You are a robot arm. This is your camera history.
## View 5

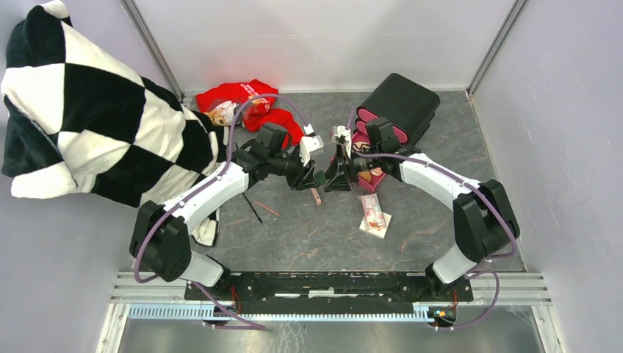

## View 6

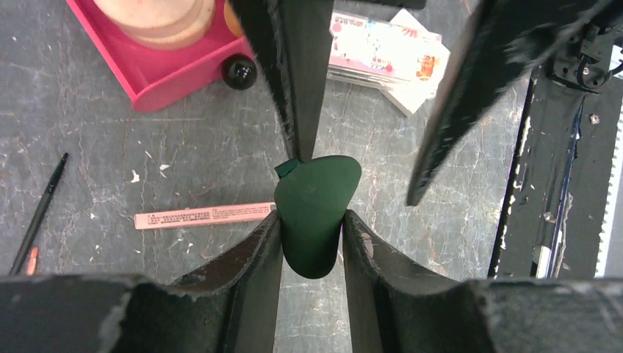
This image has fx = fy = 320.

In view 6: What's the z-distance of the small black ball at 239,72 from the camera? Around 26.6 cm.
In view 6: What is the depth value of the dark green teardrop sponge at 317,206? Around 12.0 cm.
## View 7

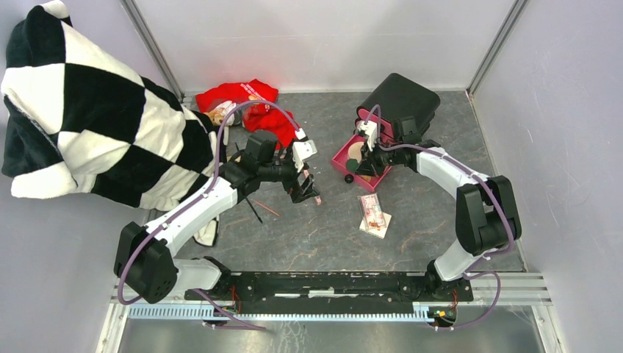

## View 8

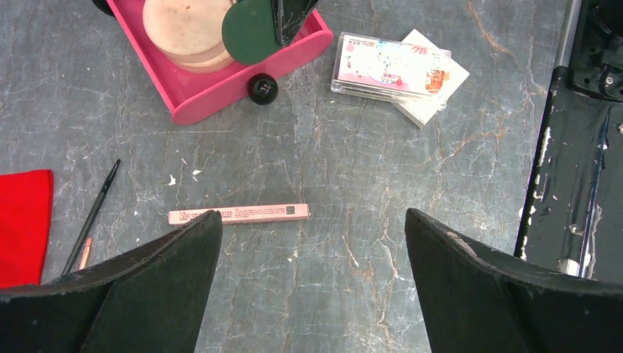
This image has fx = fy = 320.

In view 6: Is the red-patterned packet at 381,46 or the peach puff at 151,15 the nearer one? The peach puff.
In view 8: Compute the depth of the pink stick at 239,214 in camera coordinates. Around 29.4 cm.
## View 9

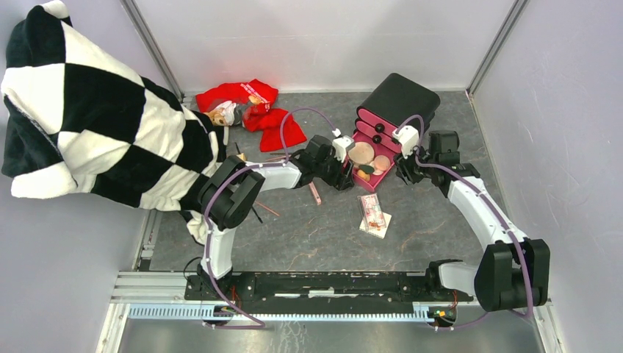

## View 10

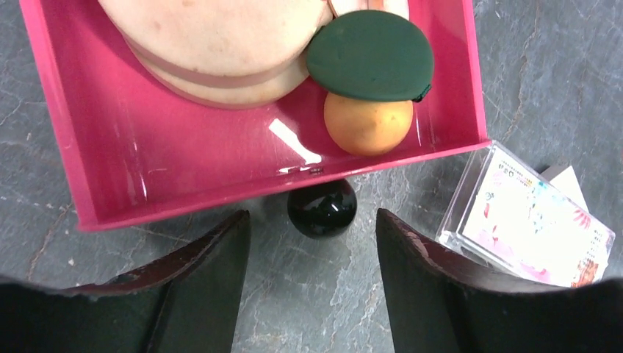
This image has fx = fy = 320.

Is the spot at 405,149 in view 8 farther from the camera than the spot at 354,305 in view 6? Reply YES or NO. YES.
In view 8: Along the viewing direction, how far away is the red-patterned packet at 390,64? Around 31.8 cm.
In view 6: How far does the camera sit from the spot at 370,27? Around 29.4 cm.
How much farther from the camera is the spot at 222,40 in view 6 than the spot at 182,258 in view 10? 20.5 cm.
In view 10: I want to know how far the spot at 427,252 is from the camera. Around 9.2 cm.
